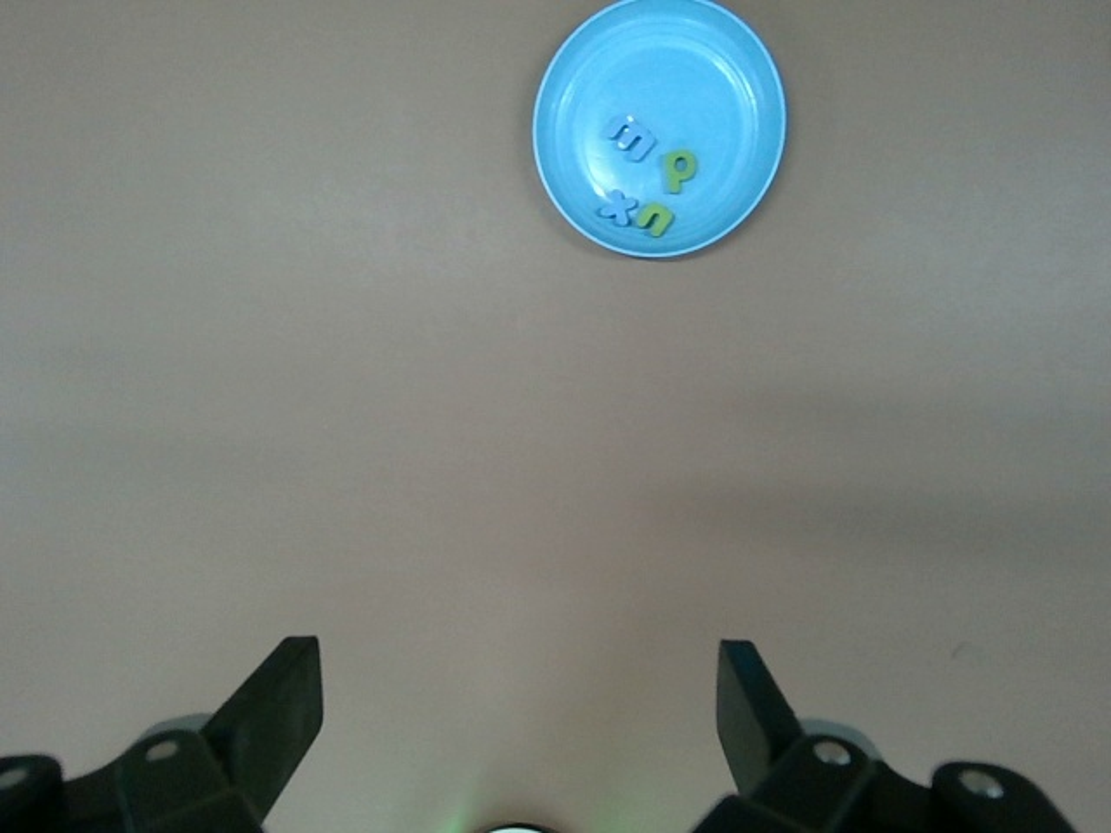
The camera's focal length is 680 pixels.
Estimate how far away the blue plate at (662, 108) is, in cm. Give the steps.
Real span ~ 19.9 cm
Edge pixels: (533, 128), (785, 128)
Span in the image = 785 - 533 = 252 px
Distance from the camera = focal length * real span / span in the image = 680 * 19.9 / 252 = 53.7 cm
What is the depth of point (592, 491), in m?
0.614
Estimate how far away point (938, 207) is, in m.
0.546
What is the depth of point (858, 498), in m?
0.594
